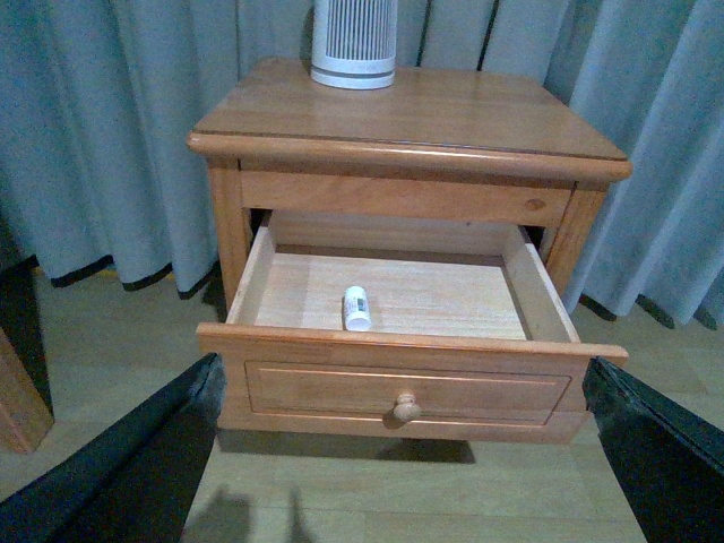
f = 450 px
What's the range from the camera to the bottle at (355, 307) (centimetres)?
Approx. 52.1 centimetres.
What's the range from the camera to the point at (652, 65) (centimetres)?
Approx. 72.3 centimetres.
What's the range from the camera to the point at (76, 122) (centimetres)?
Approx. 78.5 centimetres.
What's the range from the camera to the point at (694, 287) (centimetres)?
Approx. 96.2 centimetres.
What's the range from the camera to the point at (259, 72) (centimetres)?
Approx. 67.1 centimetres.
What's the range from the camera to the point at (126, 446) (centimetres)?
Approx. 7.0 centimetres.
